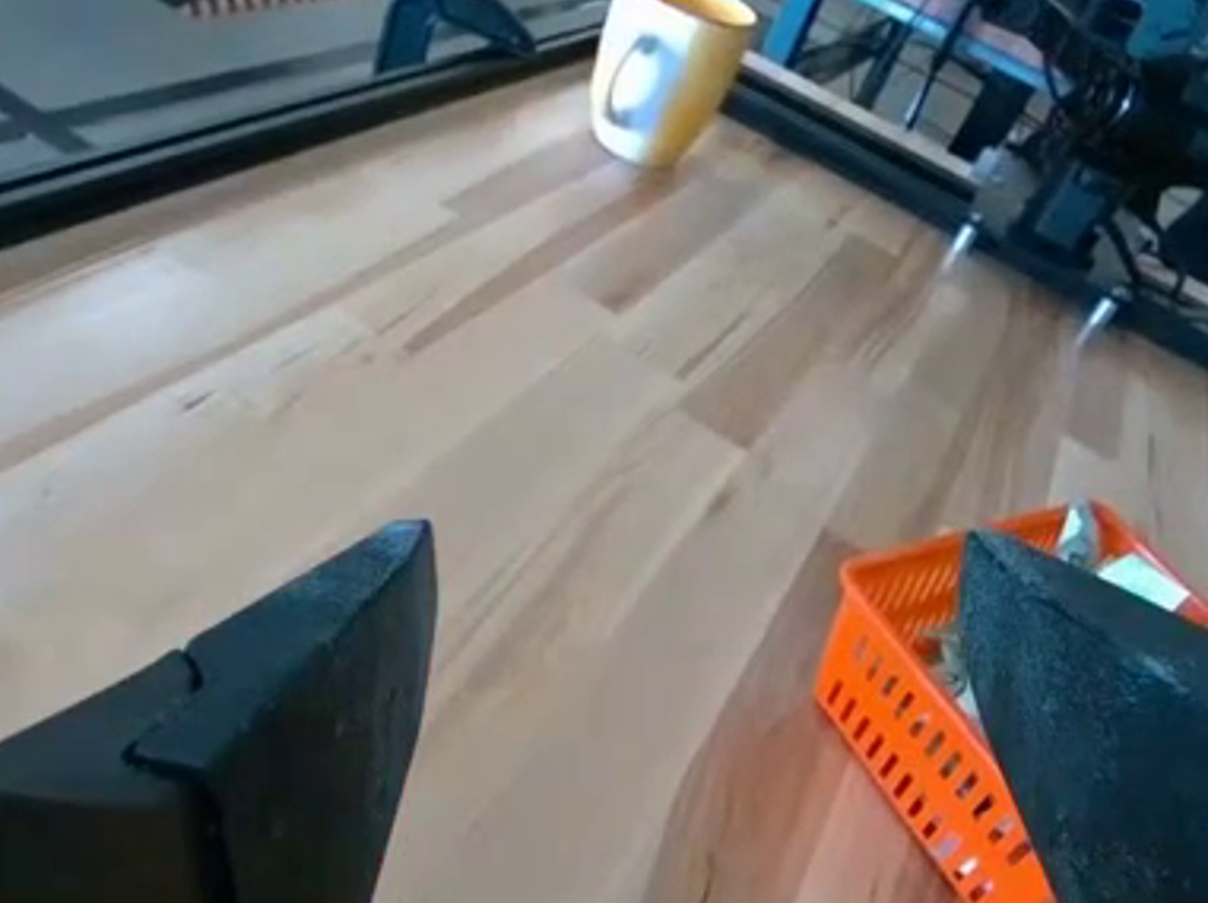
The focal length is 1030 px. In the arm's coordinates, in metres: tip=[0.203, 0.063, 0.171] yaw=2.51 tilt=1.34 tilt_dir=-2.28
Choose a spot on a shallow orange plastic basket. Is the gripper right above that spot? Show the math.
Shallow orange plastic basket: pixel (917, 746)
Spot straight below the gripper: below the picture
Error right in the picture ≈ 0.132 m
Error up in the picture ≈ 0.120 m
Picture right, in the arm's axes = (cos(yaw), sin(yaw)) = (cos(2.51), sin(2.51)) = (-0.807, 0.590)
Picture up, in the arm's axes = (-sin(yaw), cos(yaw)) = (-0.590, -0.807)
Move = error right * picture right + error up * picture up = 0.132 * (-0.807, 0.590) + 0.120 * (-0.590, -0.807) = (-0.177, -0.019) m
New position = tip + move = (0.203, 0.063) + (-0.177, -0.019) = (0.026, 0.044) m
Length of the move = sqrt((-0.177)^2 + (-0.019)^2) = 0.178 m
Lined up (within 0.02 m)? 0.178 >= 0.02, so no
